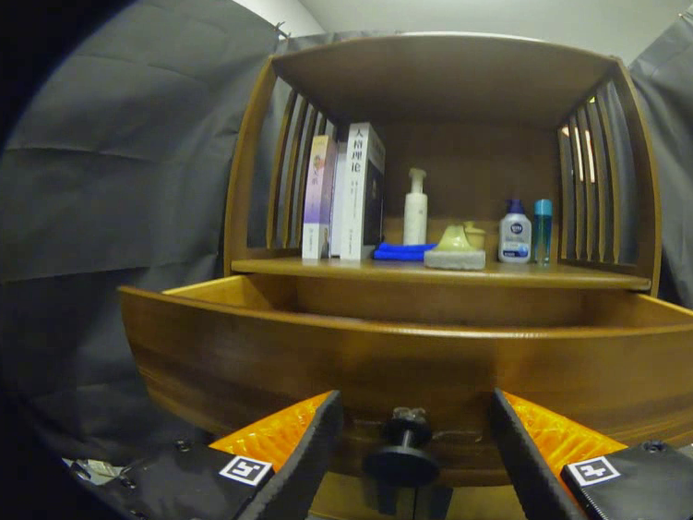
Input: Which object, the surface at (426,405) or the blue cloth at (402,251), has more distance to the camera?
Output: The blue cloth at (402,251)
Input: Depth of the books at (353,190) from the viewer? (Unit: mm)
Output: About 492mm
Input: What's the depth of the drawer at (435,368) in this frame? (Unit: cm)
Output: About 13.9cm
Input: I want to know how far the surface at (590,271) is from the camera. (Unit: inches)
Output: About 12.9in
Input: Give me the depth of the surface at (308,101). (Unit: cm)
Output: About 55.3cm
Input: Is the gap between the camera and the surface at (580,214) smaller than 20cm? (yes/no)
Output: No
